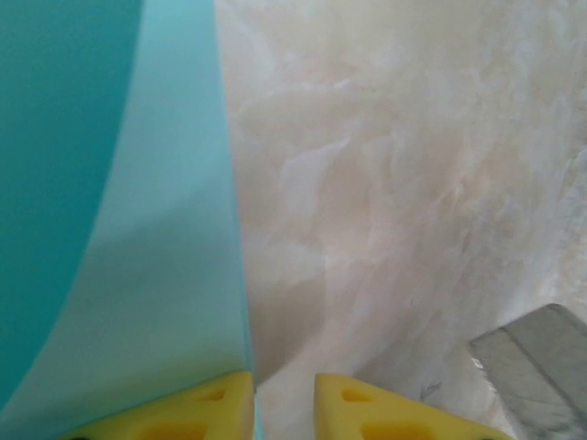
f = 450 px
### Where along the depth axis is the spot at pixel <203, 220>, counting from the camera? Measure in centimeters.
7.9

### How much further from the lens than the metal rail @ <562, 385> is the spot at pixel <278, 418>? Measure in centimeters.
2.6

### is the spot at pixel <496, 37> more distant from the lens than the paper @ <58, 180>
yes

